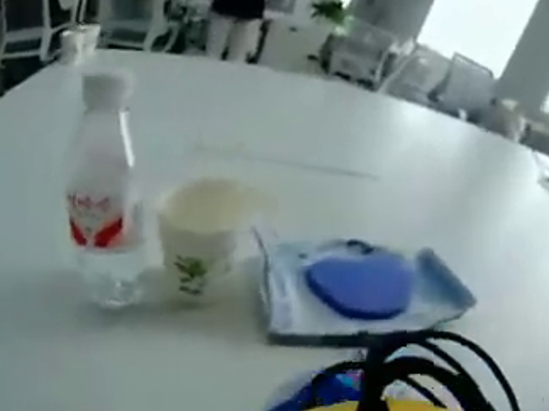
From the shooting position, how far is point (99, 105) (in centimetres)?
19.0

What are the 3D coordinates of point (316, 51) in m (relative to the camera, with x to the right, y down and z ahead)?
(0.318, -1.432, 3.112)

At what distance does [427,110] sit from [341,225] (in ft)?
2.92

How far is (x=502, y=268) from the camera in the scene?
0.43 m

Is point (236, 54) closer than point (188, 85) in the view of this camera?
No

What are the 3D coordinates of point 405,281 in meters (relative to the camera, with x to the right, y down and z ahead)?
(0.133, 0.077, 0.343)

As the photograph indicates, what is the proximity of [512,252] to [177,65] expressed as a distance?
0.88 m

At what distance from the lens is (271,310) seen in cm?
27.3

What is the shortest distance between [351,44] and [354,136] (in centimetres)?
270.1

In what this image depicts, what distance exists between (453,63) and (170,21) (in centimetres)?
222.7

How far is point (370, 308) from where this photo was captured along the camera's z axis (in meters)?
0.30

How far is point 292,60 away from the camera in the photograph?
3.09 metres

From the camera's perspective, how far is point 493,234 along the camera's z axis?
504 mm

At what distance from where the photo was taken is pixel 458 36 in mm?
3307

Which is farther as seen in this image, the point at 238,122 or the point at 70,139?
the point at 238,122

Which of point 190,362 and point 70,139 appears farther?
point 70,139

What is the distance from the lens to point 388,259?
0.37 m

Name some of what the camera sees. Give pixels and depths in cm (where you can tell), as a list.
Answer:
- water bottle (105, 213)
- coiled black cable (436, 374)
- paper cup (199, 235): 23.9 cm
